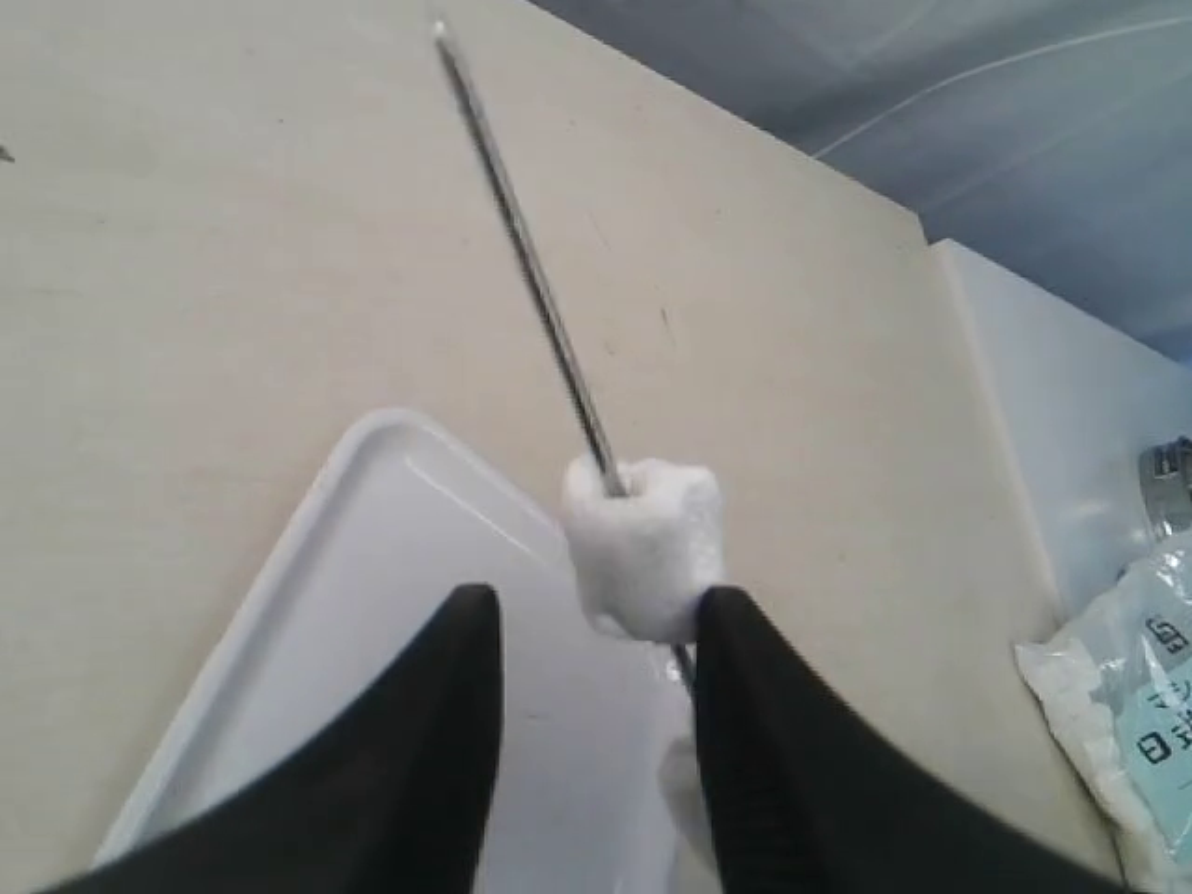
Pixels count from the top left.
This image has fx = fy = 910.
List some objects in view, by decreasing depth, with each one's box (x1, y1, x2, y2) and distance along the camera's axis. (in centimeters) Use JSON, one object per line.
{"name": "clear plastic bag", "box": [1015, 533, 1192, 892], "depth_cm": 67.7}
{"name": "white plastic tray", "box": [97, 410, 687, 894], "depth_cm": 33.0}

